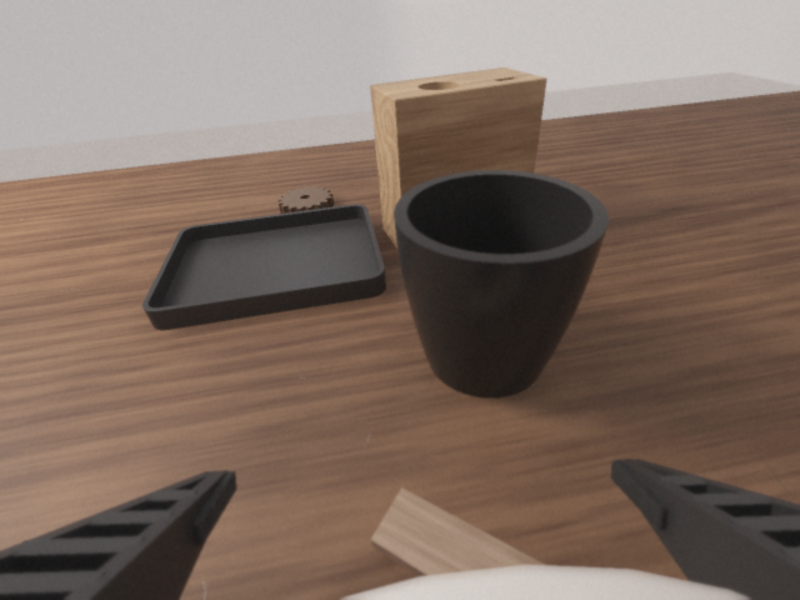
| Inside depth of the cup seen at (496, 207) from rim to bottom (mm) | 58 mm |
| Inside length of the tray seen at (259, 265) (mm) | 104 mm |
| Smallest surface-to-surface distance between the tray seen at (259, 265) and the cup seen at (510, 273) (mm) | 34 mm |
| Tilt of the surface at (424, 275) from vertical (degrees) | 4° |
